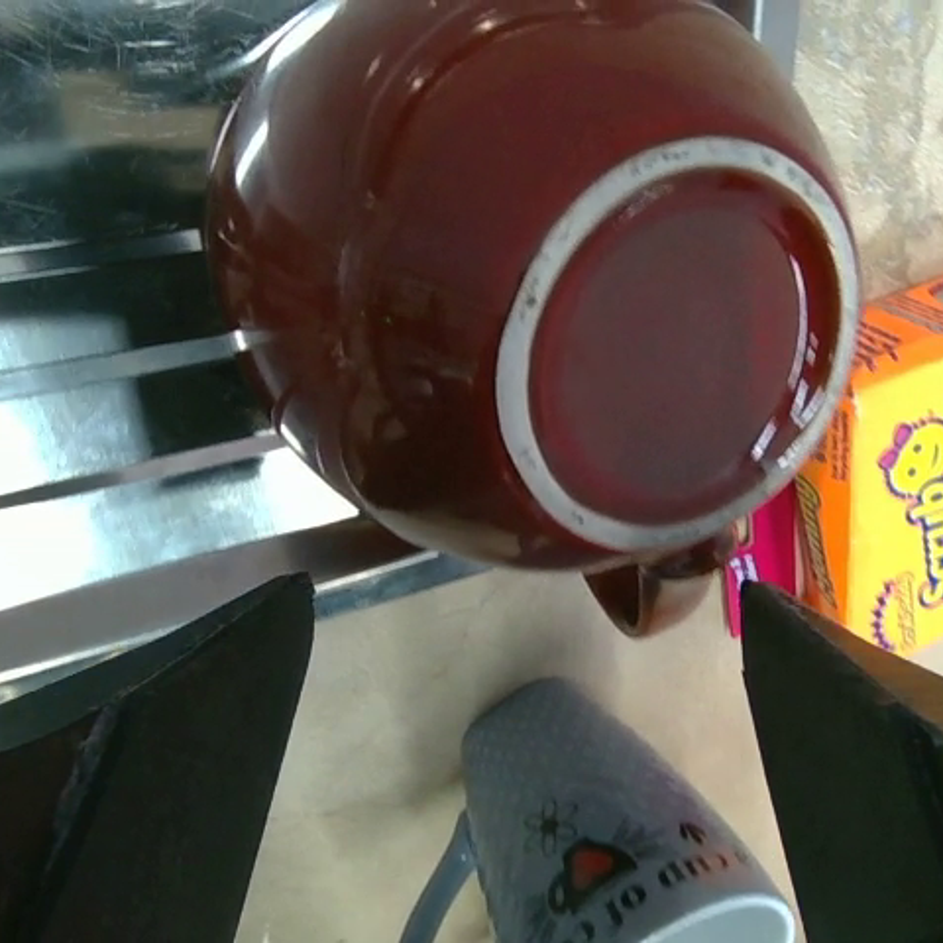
Q1. gripper has to go left to reach the curved handle at (x=458, y=863)? Return a boolean.
A1. True

Q2. Tell me the sideways distance I'd have to cover to line up with the mug at (x=533, y=240). (in meters)
A2. 0.005 m right, more or less.

